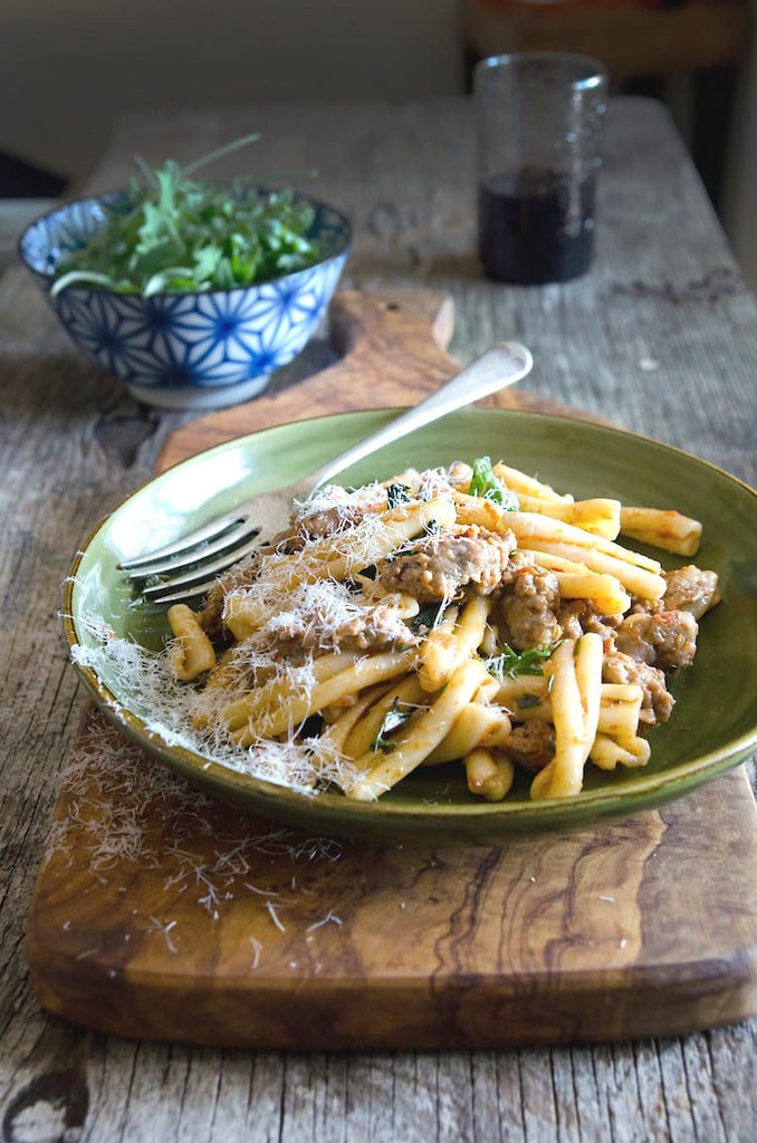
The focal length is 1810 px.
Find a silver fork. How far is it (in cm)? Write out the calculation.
Pixel: (276, 507)
Edge pixels: (142, 592), (526, 348)
Size in the image = sqrt((526 - 142)**2 + (592 - 348)**2) = 455 px
Physical size ~ 17.3 cm
Distance = focal length * physical size / size in the image = 1810 * 17.3 / 455 = 68.8 cm
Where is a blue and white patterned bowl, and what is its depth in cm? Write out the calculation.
Pixel: (188, 325)
Edge pixels: (48, 299), (314, 329)
Size in the image = sqrt((314 - 48)**2 + (329 - 299)**2) = 268 px
Physical size ~ 12.2 cm
Distance = focal length * physical size / size in the image = 1810 * 12.2 / 268 = 82.4 cm
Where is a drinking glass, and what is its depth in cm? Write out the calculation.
Pixel: (537, 163)
Edge pixels: (530, 282), (542, 51)
Size in the image = sqrt((542 - 530)**2 + (282 - 51)**2) = 231 px
Physical size ~ 12.2 cm
Distance = focal length * physical size / size in the image = 1810 * 12.2 / 231 = 95.6 cm
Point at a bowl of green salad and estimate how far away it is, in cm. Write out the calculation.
Pixel: (190, 280)
Edge pixels: (37, 280), (338, 278)
Size in the image = sqrt((338 - 37)**2 + (280 - 278)**2) = 301 px
Physical size ~ 14.1 cm
Distance = focal length * physical size / size in the image = 1810 * 14.1 / 301 = 84.8 cm
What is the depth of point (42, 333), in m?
0.954
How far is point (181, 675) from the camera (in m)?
0.621
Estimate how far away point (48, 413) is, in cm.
87.6
